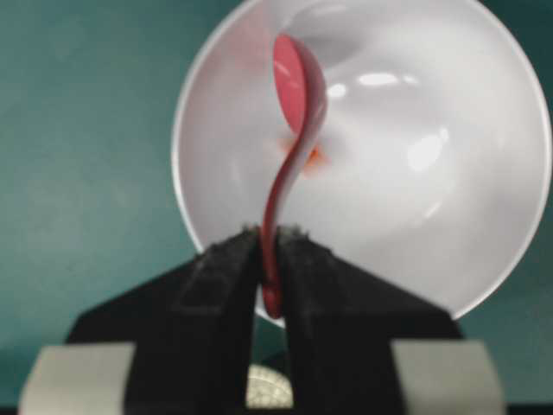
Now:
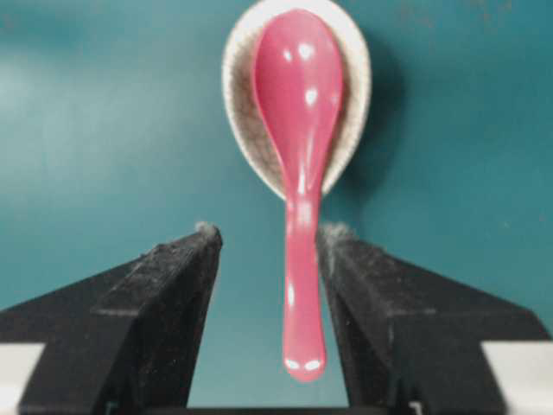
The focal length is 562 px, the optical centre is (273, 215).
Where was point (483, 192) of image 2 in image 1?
out of view
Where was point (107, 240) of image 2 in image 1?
out of view
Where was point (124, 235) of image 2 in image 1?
out of view
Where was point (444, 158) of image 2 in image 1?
out of view
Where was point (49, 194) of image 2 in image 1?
out of view
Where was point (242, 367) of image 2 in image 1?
out of view
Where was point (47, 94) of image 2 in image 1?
out of view
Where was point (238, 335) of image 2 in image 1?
out of view
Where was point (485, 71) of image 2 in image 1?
hidden
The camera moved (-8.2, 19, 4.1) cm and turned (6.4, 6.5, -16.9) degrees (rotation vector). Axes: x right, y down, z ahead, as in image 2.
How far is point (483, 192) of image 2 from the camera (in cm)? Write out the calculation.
Match in image 1: out of view, so can't triangulate
Depth by eye ≈ 24.7 cm
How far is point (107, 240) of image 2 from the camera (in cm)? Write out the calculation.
Match in image 1: out of view, so can't triangulate
Depth by eye ≈ 28.2 cm
